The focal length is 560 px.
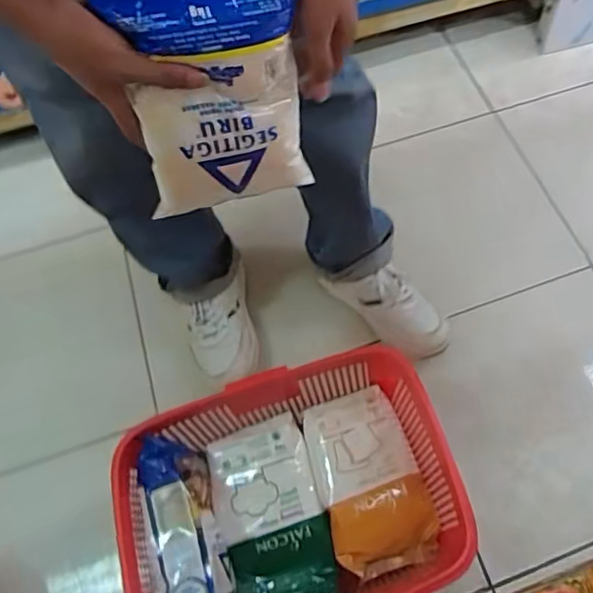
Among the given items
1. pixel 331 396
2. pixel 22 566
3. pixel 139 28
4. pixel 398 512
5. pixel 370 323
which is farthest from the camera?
pixel 22 566

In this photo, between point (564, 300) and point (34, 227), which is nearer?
point (564, 300)

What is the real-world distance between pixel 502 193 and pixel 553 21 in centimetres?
39.4

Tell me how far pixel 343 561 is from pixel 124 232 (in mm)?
532

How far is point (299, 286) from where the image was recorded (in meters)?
1.010

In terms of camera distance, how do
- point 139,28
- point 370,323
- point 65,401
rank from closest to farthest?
point 139,28
point 370,323
point 65,401

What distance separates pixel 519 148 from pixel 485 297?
324 mm

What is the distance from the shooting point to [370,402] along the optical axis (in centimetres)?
76.9

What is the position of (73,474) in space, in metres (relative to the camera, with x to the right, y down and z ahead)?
(-0.441, 0.356, 1.204)

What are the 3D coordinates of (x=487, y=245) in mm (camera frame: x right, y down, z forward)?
(371, -100, 1036)

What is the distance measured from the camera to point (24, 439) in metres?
1.161

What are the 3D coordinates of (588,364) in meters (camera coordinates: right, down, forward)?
(0.500, 0.115, 0.903)

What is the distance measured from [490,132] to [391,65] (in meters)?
0.268

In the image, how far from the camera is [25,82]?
1.927 feet

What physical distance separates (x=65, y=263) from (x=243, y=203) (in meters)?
0.434

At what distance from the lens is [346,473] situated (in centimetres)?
73.5

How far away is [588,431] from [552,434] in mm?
57

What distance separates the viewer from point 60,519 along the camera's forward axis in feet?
3.777

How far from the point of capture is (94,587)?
34.44 inches

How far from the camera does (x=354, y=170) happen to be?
74.1cm

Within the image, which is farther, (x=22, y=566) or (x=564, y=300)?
(x=22, y=566)

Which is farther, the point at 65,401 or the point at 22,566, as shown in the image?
the point at 65,401

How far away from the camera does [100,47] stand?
424 mm
